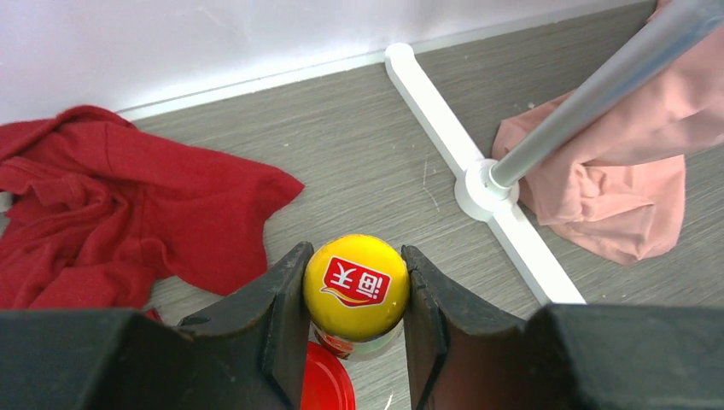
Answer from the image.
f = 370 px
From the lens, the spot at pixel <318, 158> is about 0.371 m away.
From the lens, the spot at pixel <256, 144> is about 0.367 m away.
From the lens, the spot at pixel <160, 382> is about 0.041 m away.
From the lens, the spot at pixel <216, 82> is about 0.381 m away.
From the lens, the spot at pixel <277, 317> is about 0.080 m away.
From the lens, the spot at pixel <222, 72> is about 0.376 m away.
